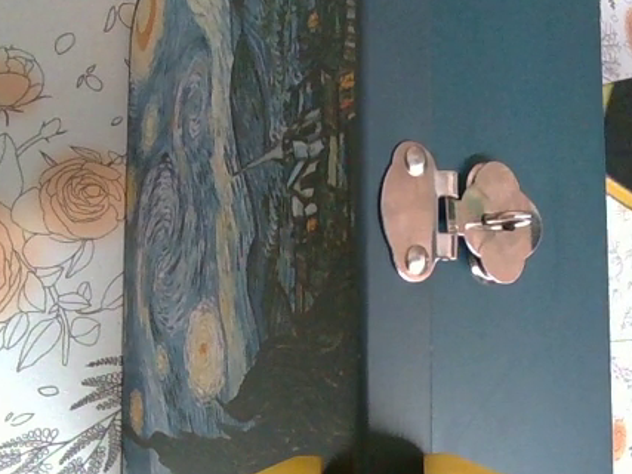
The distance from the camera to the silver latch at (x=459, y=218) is 97 millimetres.
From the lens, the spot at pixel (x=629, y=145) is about 237 millimetres away.
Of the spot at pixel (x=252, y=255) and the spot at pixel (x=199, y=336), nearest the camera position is the spot at pixel (x=252, y=255).
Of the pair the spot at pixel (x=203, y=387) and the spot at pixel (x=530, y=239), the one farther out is the spot at pixel (x=203, y=387).
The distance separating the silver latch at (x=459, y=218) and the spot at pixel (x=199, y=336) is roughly 69 millimetres.
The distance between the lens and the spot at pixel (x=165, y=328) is 155 millimetres.
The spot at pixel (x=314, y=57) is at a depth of 100 millimetres.
